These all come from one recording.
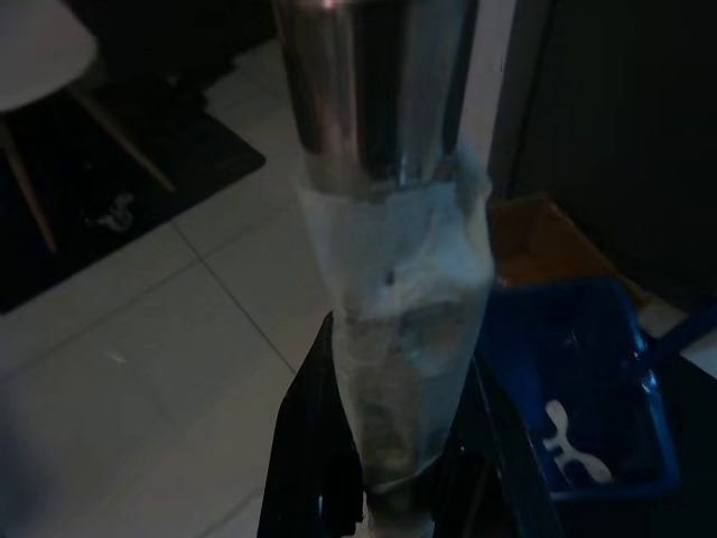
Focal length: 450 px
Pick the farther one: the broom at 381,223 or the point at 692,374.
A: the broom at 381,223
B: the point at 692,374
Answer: B
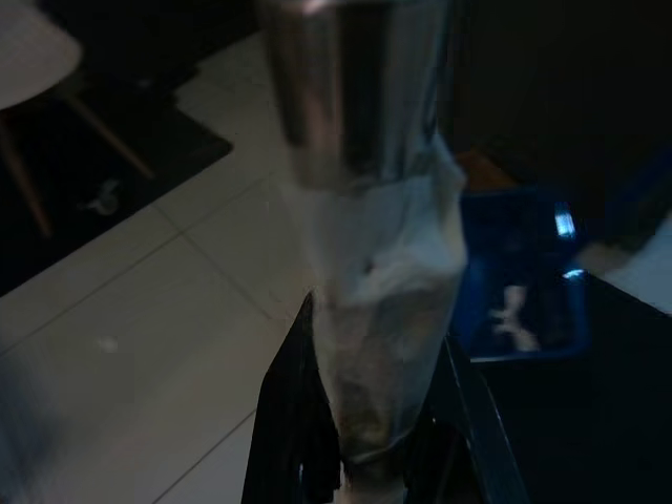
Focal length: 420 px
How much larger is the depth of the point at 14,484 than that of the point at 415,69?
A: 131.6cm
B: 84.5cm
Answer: B
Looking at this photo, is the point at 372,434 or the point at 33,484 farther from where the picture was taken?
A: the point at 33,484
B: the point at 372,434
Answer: A
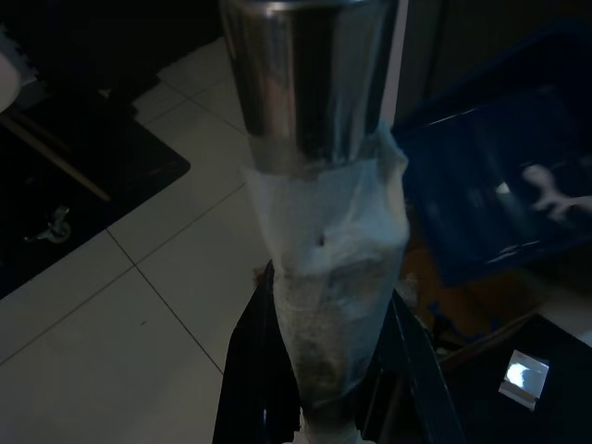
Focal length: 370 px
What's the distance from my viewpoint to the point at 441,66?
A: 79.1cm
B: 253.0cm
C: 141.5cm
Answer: A
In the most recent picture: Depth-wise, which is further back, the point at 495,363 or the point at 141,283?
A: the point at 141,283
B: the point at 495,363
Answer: A
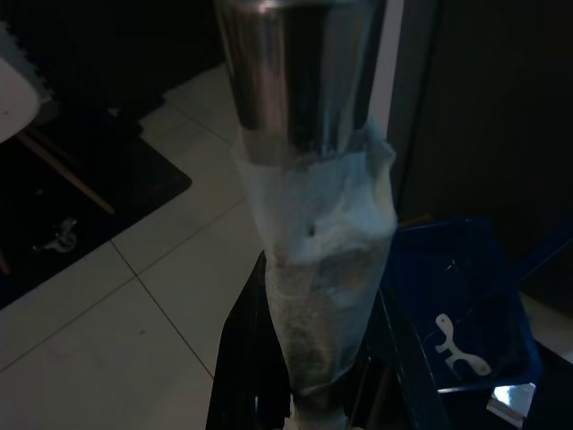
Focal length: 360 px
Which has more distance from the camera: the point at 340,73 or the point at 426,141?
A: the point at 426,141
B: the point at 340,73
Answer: A
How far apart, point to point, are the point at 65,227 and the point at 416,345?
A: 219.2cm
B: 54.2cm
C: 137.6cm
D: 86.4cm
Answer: C
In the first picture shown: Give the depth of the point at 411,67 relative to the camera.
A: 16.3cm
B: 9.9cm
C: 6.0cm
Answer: C
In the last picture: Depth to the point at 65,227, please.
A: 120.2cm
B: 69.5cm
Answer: A
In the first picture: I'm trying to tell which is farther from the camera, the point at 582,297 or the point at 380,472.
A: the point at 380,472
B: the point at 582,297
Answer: B
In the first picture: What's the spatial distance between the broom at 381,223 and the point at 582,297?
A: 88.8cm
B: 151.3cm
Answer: A
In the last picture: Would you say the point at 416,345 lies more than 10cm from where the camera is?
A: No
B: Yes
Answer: A
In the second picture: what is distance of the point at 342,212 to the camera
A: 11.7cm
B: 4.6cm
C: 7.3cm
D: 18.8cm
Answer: C
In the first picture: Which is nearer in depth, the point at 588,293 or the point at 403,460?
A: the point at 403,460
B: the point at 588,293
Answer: A
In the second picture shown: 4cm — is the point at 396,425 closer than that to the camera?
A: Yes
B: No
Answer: B
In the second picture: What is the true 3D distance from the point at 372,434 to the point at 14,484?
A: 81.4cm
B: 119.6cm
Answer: B
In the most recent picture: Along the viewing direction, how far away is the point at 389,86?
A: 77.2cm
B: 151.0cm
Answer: A
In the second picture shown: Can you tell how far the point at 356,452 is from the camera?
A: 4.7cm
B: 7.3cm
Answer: B
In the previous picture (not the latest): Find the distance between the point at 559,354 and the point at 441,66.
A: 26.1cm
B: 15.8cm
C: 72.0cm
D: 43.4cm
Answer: C
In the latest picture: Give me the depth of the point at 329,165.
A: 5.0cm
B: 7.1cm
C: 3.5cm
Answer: B
